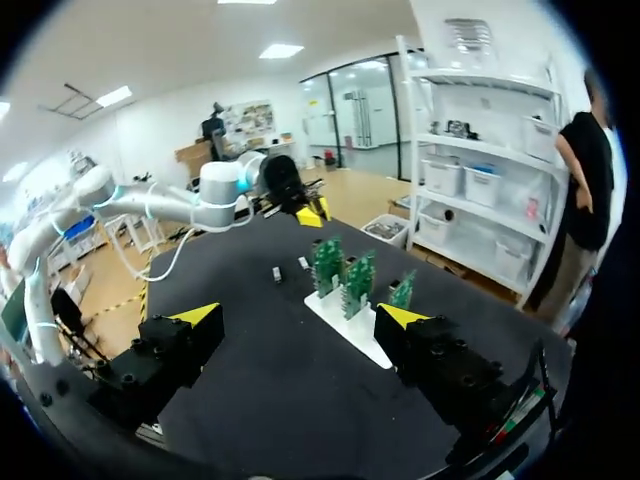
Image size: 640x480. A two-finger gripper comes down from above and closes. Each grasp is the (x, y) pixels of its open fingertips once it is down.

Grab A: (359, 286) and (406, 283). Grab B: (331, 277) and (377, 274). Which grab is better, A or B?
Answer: B

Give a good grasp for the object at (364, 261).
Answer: [[335, 282], [382, 264]]

